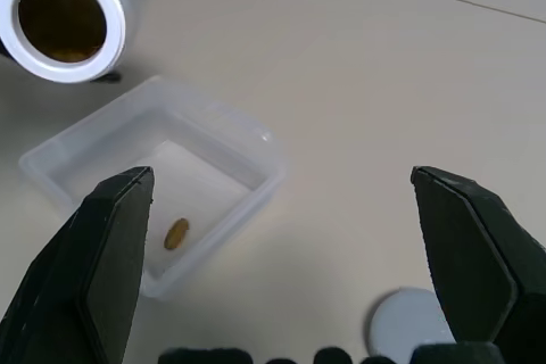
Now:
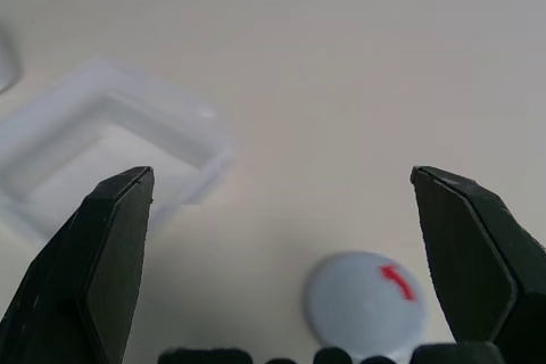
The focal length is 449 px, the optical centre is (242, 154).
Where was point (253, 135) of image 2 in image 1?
[306, 161]
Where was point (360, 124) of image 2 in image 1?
[413, 159]
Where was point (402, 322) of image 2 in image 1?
out of view
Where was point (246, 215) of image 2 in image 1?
[298, 241]
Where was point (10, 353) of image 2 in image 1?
on the gripper
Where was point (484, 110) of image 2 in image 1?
[540, 155]
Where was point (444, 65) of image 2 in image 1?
[499, 105]
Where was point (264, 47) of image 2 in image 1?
[318, 73]
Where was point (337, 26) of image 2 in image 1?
[391, 58]
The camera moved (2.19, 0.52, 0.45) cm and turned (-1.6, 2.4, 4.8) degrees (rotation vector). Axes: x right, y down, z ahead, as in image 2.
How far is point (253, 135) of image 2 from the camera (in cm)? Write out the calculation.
Match in image 1: (306, 161)
Lens distortion: small
With the camera's turn undone = (306, 161) rotated by (1.6, -2.4, -4.8) degrees = (287, 144)
Disparity in x = 287 − 253 = 34 px
Pixels from centre = 287 − 242 = 45 px
Depth = (focal length × move right − pixels from centre × move ahead) ÷ disparity = (449 × 2.19 − 45 × 0.45) ÷ 34 = (983.31 − 20.25) ÷ 34 = 963.06 ÷ 34 = 28.3 cm
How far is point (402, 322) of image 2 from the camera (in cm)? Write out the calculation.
Match in image 1: out of view, so can't triangulate
Estimated depth ≈ 18.7 cm
